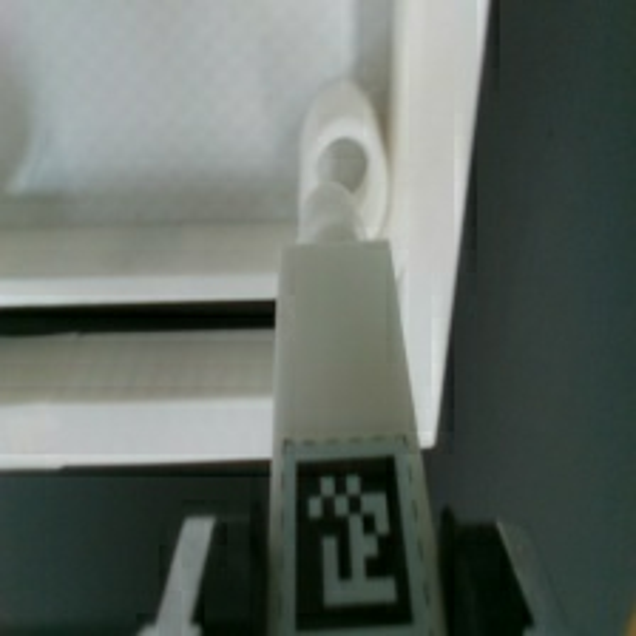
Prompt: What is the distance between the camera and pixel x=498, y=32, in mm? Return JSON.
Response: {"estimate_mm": 181}

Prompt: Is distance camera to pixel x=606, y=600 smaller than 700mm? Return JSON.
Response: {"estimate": true}

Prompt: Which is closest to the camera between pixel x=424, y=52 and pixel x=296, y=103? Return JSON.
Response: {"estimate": "pixel x=424, y=52"}

